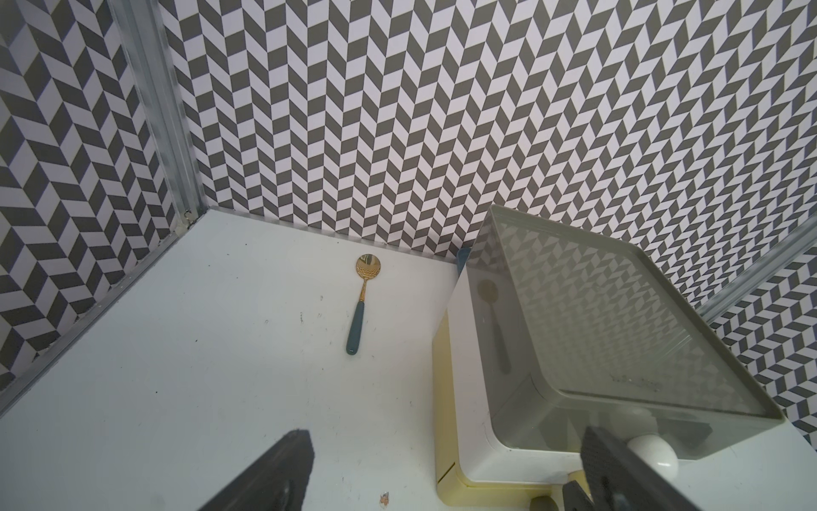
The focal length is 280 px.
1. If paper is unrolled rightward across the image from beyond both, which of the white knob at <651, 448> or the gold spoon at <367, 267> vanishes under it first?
the gold spoon
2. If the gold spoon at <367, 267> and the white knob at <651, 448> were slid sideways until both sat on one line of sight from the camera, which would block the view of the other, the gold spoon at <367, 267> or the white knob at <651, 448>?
the white knob
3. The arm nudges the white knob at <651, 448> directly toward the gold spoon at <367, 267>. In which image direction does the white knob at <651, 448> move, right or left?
left
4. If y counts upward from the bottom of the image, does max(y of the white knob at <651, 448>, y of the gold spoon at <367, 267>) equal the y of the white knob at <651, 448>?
no
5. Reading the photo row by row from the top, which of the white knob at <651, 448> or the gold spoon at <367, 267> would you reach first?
the gold spoon
